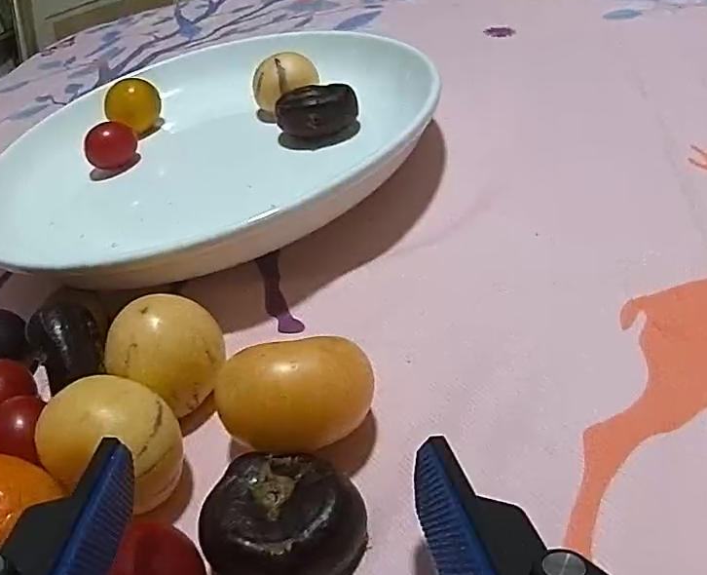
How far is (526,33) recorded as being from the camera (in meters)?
0.416

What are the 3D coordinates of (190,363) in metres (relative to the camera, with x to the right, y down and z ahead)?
(-0.049, 0.023, 0.177)

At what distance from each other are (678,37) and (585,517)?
38.1cm

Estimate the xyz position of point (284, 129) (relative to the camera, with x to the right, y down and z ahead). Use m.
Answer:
(-0.034, -0.081, 0.299)

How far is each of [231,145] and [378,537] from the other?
0.239 meters

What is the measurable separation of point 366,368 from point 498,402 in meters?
0.044

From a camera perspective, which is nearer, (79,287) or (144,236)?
(79,287)

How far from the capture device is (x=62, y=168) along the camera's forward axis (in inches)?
13.18

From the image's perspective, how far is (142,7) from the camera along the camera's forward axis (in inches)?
53.61

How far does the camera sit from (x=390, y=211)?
0.853 feet

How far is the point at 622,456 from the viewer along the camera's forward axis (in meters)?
0.150

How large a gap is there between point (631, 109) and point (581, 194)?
96 millimetres

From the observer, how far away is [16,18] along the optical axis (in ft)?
4.641

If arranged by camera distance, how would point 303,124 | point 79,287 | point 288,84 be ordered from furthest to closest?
point 288,84
point 303,124
point 79,287

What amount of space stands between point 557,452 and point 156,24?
0.675 m

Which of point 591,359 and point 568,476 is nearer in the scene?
point 568,476

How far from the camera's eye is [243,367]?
15.7 cm

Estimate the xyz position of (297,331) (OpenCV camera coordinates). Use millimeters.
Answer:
(-20, 16, 212)

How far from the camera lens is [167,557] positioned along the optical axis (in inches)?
4.97

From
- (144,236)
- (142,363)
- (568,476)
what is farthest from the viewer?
(144,236)

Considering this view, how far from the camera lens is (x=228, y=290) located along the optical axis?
0.772 ft

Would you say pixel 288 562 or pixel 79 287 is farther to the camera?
pixel 79 287

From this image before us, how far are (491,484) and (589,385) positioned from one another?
0.046 meters
